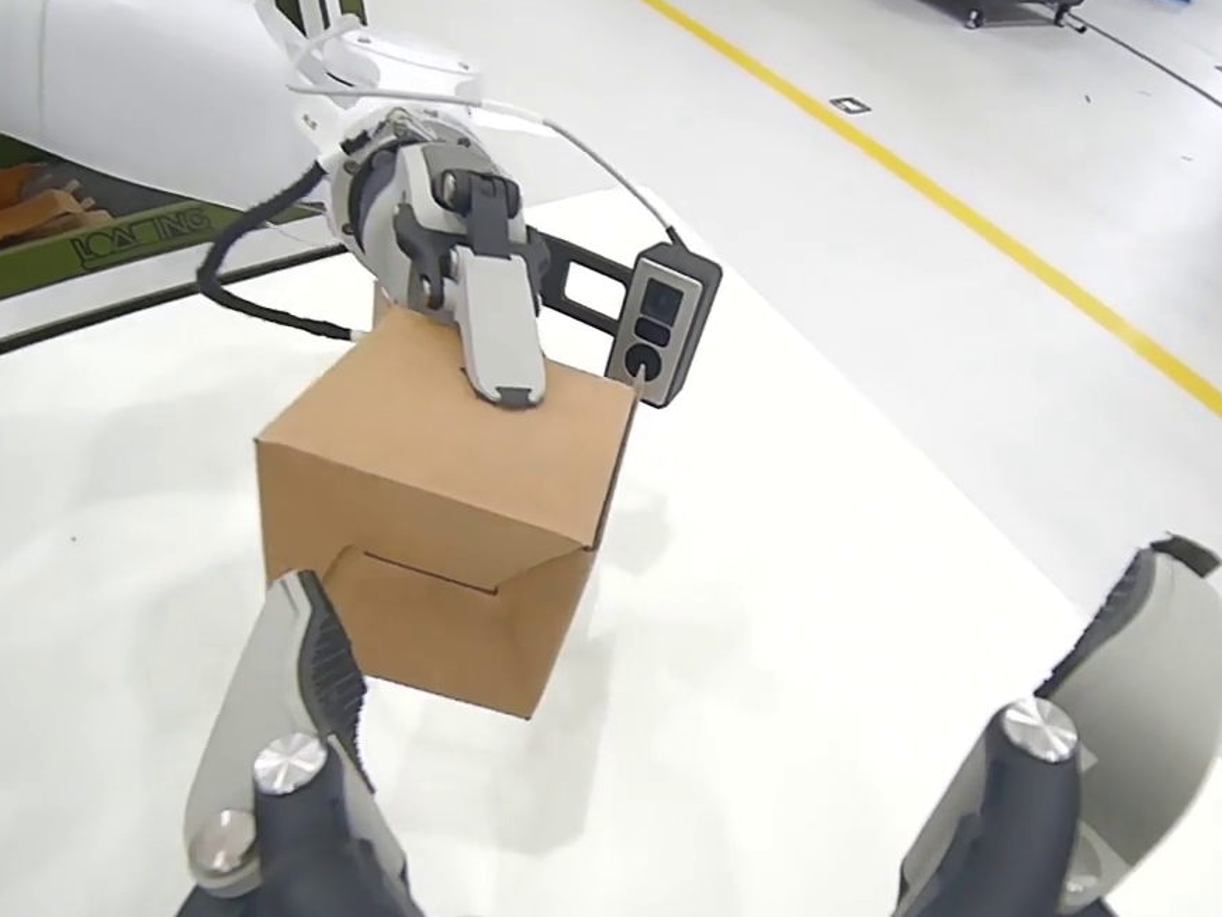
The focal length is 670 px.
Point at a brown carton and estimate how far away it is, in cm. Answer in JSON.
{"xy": [450, 518], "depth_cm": 16.8}
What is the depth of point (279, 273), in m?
0.532
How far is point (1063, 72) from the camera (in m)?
2.481
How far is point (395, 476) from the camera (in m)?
0.164
